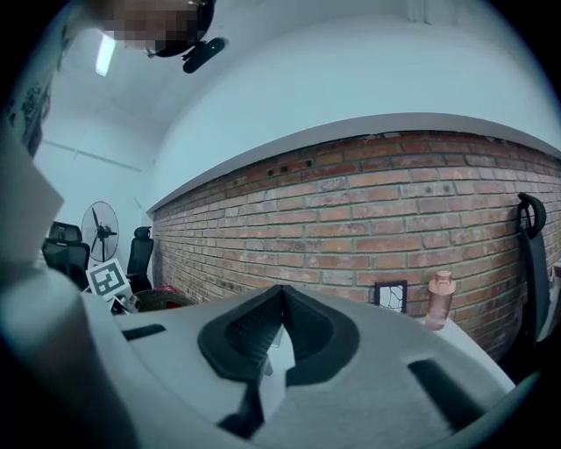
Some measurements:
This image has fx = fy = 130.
Looking at this photo, what's the depth of the point at (x=299, y=187)? Round it. Write numbers in words. Answer: Twenty-one inches.
Looking at this photo, what's the depth of the point at (x=316, y=135)? Round it. Write numbers in words. Answer: Seventeen inches.
Looking at this photo, what's the depth of the point at (x=177, y=195)? Round it. Write numbers in words. Answer: Forty inches.
Looking at this photo, what's the depth of the point at (x=214, y=123)? Round it. Write numbers in words. Answer: Twenty-nine inches.
Looking at this photo, what's the depth of the point at (x=183, y=202)? Round it. Write numbers in words. Answer: Forty-two inches.
Looking at this photo, what's the depth of the point at (x=232, y=228)? Round it. Write numbers in words. Answer: Twenty-seven inches.
